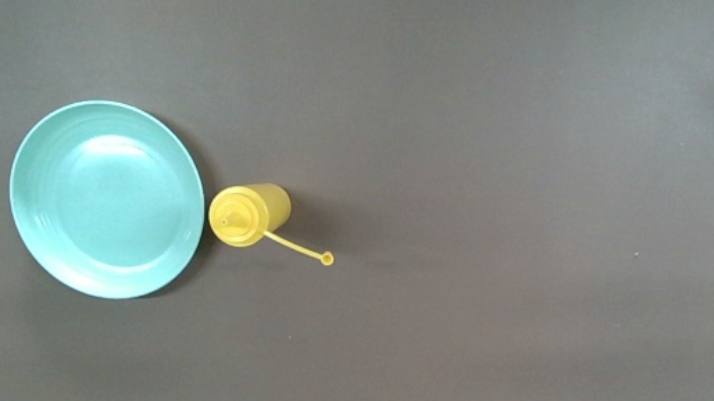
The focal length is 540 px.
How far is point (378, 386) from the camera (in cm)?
59.8
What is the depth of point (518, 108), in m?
0.534
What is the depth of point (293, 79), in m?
0.533
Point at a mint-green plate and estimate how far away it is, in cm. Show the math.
Position in the image: (107, 197)
Opposite edges: (106, 101), (106, 297)
Apparent size = 297 - 101 = 196 px
Physical size ≈ 19.7 cm
Depth = focal length × physical size / apparent size = 540 × 19.7 / 196 = 54.3 cm
